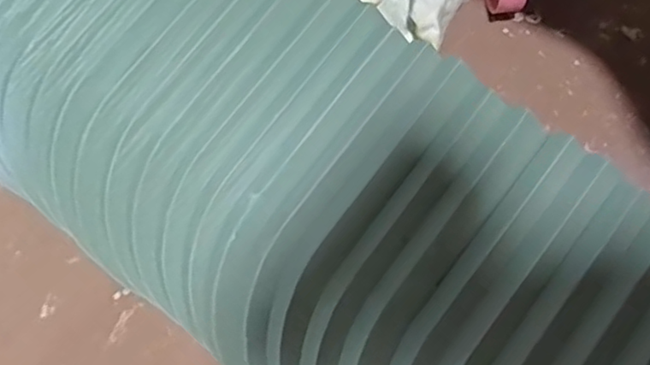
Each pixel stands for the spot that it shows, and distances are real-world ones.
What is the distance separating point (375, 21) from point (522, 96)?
0.143 m

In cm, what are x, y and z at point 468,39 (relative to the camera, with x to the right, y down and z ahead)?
(9.5, -9.4, 38.8)

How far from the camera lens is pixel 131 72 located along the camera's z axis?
0.285m

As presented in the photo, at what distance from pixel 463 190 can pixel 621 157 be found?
166 millimetres

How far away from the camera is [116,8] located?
0.962ft

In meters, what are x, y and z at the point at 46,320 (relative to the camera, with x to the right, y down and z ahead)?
(-0.163, 0.080, 0.380)

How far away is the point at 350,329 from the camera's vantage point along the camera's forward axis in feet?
0.862

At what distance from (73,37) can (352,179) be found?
0.148 metres

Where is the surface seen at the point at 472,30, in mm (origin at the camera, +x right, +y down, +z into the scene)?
(98, -101, 390)

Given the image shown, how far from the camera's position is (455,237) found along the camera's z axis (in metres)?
0.253

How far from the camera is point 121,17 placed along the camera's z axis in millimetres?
291

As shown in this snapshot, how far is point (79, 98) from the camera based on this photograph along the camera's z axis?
286mm

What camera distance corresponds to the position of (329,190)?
268 mm

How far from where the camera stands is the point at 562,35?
38.6cm

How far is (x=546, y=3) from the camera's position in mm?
388

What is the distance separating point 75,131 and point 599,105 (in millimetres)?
301
